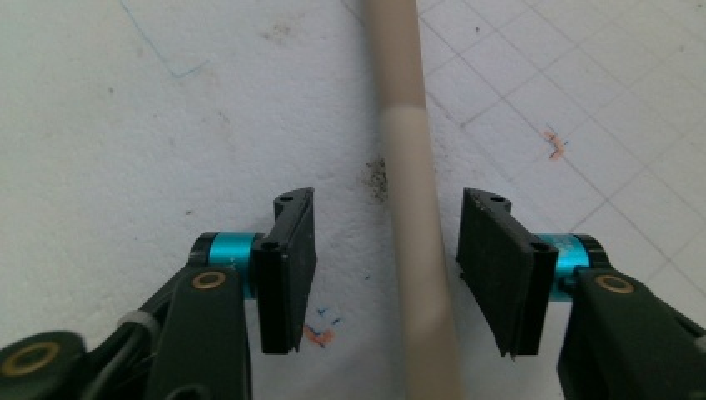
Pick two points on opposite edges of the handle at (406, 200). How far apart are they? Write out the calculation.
Actual span ≈ 1.5 cm
Edges: (388, 202), (436, 197)
Span in the image = √((436 − 388)² + (202 − 197)²) = 48 px
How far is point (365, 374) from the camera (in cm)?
10.0
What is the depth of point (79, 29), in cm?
14.1
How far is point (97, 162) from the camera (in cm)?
12.2
